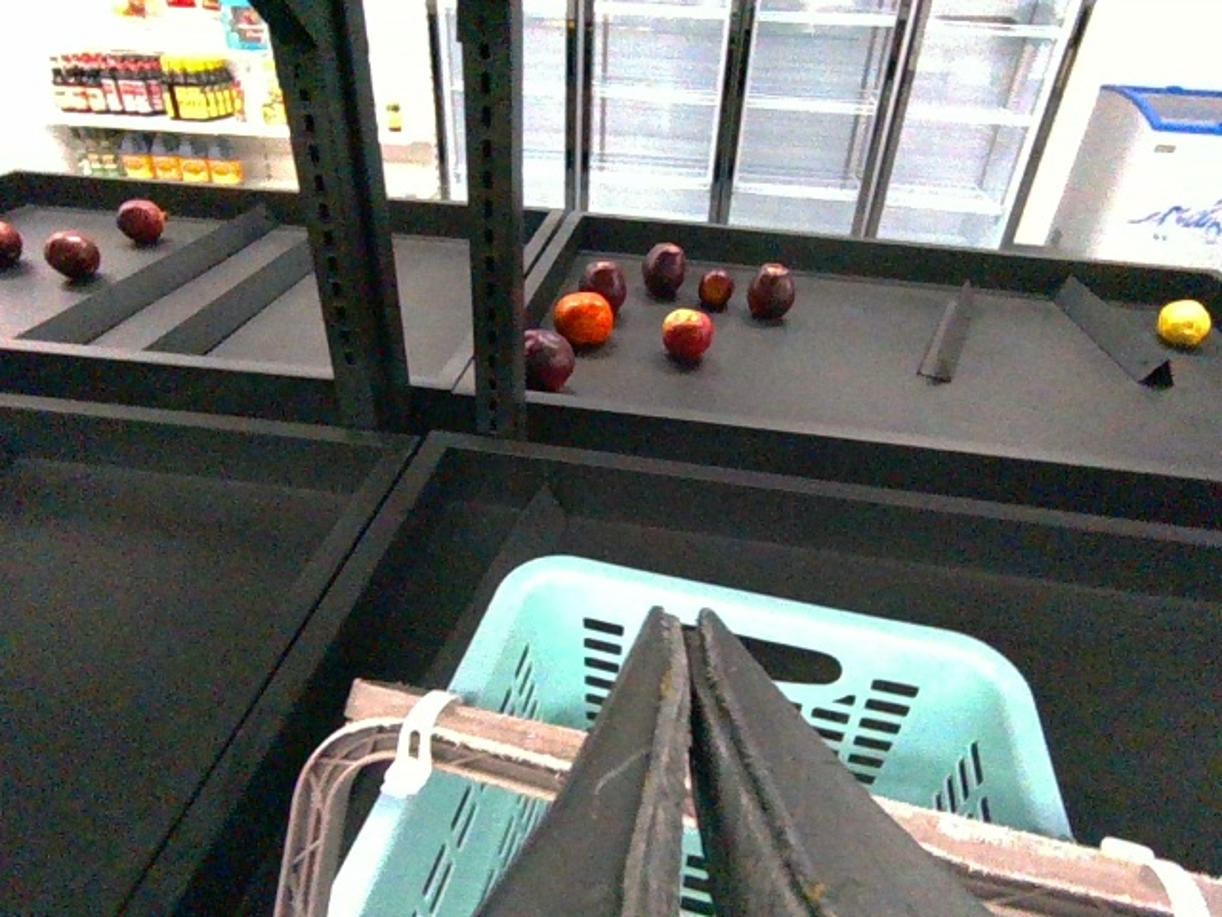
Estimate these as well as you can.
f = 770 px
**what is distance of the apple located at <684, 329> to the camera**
The range from the camera to the apple located at <684, 329> is 1.114 m.

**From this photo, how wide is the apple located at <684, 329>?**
To fit around the apple located at <684, 329>, the fingers should spread 0.073 m.

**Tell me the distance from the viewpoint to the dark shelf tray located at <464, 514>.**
The dark shelf tray located at <464, 514> sits 0.793 m from the camera.

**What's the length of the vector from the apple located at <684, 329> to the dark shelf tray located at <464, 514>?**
The segment joining the apple located at <684, 329> and the dark shelf tray located at <464, 514> has a length of 0.483 m.

